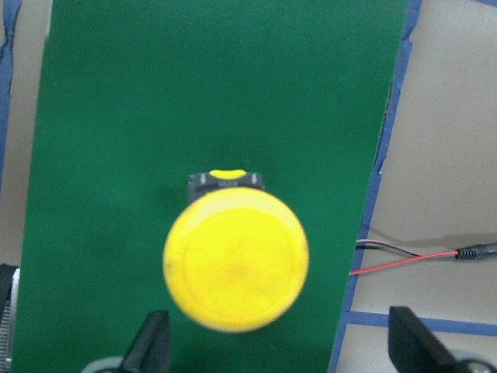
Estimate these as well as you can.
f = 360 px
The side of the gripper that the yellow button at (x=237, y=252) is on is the left.
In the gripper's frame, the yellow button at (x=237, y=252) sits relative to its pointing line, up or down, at 1.6 inches up.
